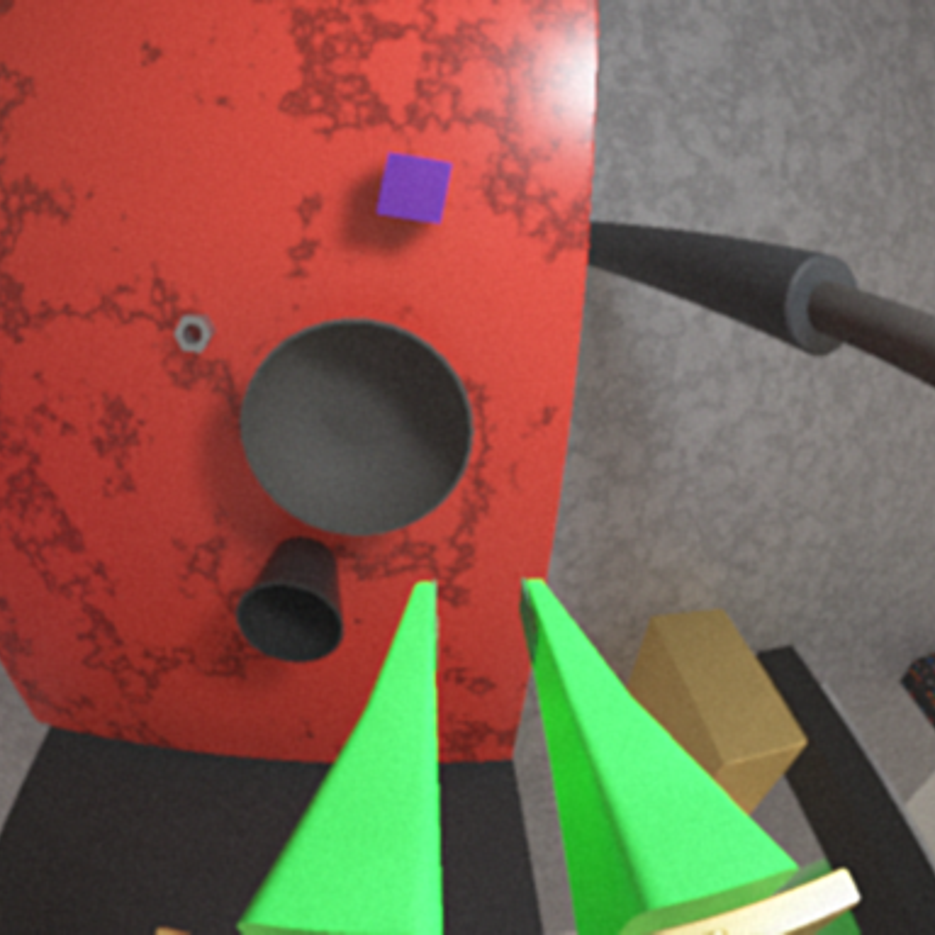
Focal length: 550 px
Query: how far to strafe and how far to raise or lower to aim at the cup @ (x=288, y=609)
[millimeters]
Result: Left by 136 mm and down by 230 mm.
Query: Right or left: which way to slide the gripper toward the bowl @ (x=356, y=427)?
Result: Left.
Query: left shift needed to align gripper with the nut @ (x=188, y=339)? Write 1 for yes and 0 for no.
Result: 1
Query: Gripper tips nearest to the point at (x=157, y=30) or the cube @ (x=415, y=188)?
Result: The cube @ (x=415, y=188).
Query: Would the gripper have to move left or right to meet the point at (x=227, y=47)?
Result: Left.
Query: Am I, at my fingertips, closer than 570 mm to the point at (x=310, y=519)? Write 1 for yes and 0 for no.
Result: 1
